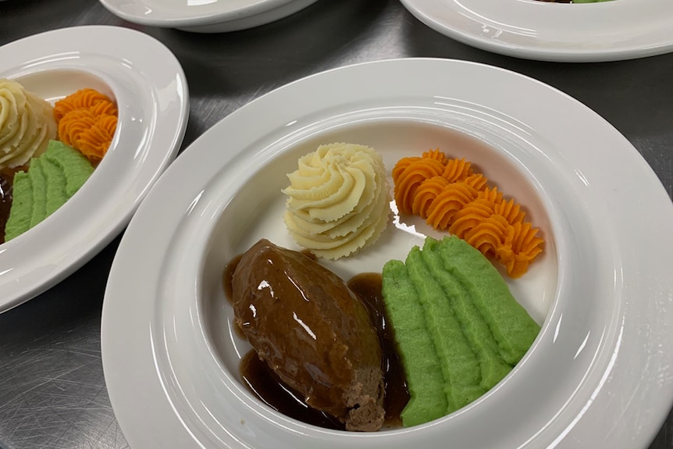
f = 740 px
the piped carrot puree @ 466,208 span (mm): 62
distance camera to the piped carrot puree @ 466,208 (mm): 270
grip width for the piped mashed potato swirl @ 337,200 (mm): 45
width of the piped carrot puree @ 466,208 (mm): 24
